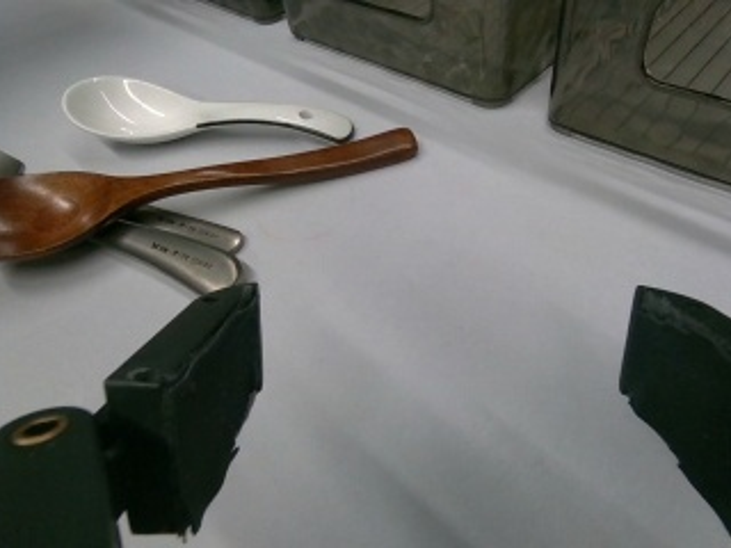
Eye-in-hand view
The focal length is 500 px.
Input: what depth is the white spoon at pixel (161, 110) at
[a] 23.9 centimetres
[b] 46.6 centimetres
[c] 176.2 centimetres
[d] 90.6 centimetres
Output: [a] 23.9 centimetres
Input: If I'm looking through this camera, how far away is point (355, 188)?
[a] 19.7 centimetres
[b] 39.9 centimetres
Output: [a] 19.7 centimetres
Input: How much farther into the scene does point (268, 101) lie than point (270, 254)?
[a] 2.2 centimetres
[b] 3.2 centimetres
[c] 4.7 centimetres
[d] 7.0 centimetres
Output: [d] 7.0 centimetres
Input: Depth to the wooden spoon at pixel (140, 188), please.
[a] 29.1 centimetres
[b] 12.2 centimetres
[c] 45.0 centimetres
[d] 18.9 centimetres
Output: [d] 18.9 centimetres
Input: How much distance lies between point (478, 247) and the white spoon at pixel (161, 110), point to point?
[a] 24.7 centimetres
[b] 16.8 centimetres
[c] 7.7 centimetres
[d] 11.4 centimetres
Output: [b] 16.8 centimetres
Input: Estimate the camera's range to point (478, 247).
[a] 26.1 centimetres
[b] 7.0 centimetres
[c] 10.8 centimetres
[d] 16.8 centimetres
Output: [d] 16.8 centimetres
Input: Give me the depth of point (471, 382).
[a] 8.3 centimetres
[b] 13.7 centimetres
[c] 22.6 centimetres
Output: [b] 13.7 centimetres
